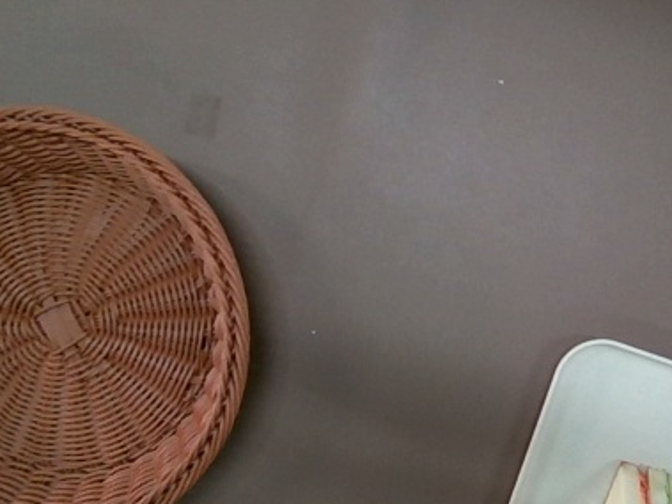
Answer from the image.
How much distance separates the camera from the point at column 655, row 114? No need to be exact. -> 46 centimetres
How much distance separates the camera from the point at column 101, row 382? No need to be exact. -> 52 centimetres
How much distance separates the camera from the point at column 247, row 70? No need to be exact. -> 52 centimetres
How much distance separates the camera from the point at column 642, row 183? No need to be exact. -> 46 centimetres
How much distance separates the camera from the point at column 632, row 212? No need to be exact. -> 46 centimetres
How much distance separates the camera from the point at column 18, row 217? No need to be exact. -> 53 centimetres
